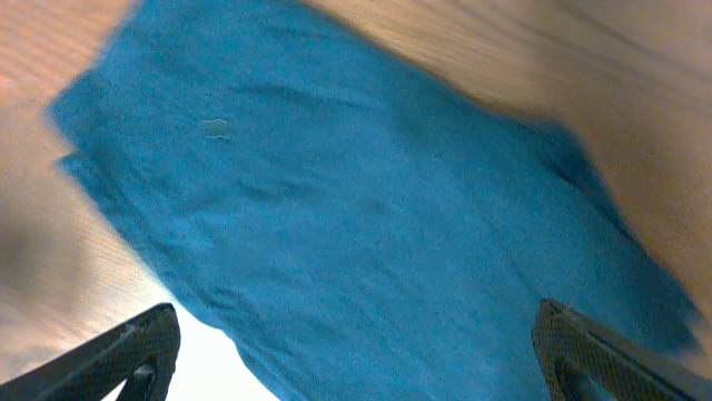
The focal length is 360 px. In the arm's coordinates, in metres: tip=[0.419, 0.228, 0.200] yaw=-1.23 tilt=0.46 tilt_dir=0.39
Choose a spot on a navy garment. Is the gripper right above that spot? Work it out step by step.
Navy garment: at (359, 221)
Spot straight below the gripper: (359, 249)
Offset right in the picture ≈ 0.000 m
Offset up in the picture ≈ 0.023 m
Picture right, in the arm's axes = (cos(yaw), sin(yaw)) = (cos(-1.23), sin(-1.23)) = (0.334, -0.942)
Picture up, in the arm's axes = (-sin(yaw), cos(yaw)) = (0.942, 0.334)
Move = offset right × picture right + offset up × picture up = 0.000 × (0.334, -0.942) + 0.023 × (0.942, 0.334) = (0.022, 0.008) m
New position = tip + move = (0.419, 0.228) + (0.022, 0.008) = (0.441, 0.236) m
Length of the move = √(0.022² + 0.008²) = 0.023 m
Lined up (within 0.02 m)? 0.023 ≥ 0.02, so no
